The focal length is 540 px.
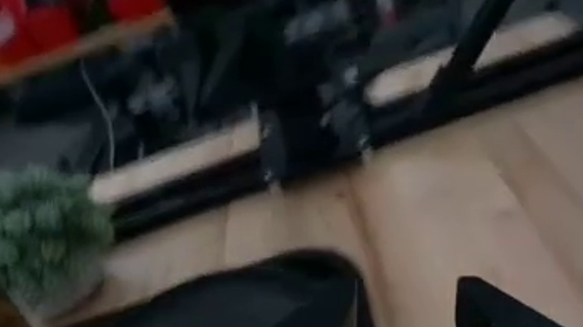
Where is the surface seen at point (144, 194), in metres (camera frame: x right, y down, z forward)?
(-0.170, 0.037, 0.657)

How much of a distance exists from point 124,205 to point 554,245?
47.7 cm

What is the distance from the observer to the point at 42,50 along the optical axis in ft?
6.457

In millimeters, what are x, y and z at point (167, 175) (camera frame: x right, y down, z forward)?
(-153, 17, 704)

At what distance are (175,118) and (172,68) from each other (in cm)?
3.5

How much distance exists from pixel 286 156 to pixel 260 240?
10.3 centimetres

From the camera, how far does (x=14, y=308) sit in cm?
42.4

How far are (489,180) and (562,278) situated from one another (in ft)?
0.445

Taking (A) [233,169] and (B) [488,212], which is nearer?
(B) [488,212]

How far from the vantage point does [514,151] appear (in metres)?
0.491

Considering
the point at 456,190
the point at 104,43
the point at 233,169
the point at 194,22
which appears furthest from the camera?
the point at 104,43

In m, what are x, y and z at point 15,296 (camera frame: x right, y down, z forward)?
(-0.239, 0.118, 0.495)

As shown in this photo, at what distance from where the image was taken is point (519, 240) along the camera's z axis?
0.397 meters

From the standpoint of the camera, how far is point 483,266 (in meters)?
0.390

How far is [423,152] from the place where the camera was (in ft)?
1.788

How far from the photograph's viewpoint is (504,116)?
54.5cm

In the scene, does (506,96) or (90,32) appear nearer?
(506,96)

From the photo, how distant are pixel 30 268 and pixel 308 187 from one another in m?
0.264

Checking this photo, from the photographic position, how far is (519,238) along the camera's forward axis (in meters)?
0.399

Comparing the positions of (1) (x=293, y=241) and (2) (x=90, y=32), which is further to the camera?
(2) (x=90, y=32)

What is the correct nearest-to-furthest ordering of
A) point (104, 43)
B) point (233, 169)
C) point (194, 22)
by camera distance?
point (194, 22) → point (233, 169) → point (104, 43)

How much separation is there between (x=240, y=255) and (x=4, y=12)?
175.7 cm

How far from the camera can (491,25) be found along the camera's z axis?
1.745 ft
